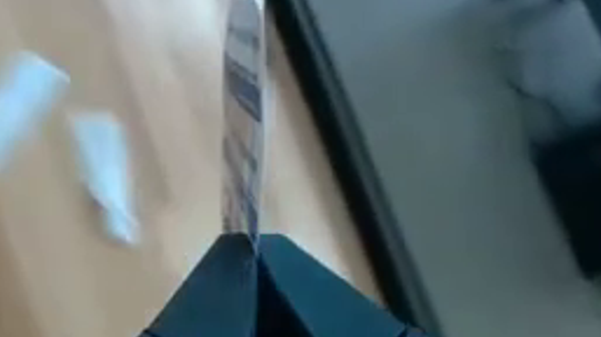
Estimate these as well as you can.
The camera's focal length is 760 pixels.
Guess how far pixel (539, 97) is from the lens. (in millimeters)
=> 2978
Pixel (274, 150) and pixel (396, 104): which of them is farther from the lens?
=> pixel (396, 104)
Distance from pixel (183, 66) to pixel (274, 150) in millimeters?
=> 70
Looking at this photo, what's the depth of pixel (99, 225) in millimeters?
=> 326
